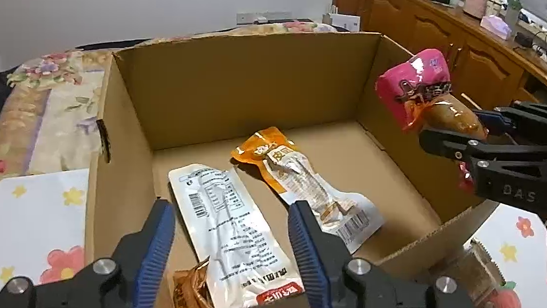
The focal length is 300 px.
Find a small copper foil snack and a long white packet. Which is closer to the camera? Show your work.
Small copper foil snack: at (189, 292), depth ≈ 19.9 cm
Long white packet: at (231, 238), depth ≈ 23.4 cm
Comparison: 19.9 < 23.4
Answer: small copper foil snack
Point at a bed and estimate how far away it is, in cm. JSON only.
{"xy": [48, 99], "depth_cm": 84.7}
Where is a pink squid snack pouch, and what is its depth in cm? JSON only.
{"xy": [418, 89], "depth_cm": 19.1}
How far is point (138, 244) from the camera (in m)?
0.085
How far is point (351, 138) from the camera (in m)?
0.361
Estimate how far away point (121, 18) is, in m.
1.804
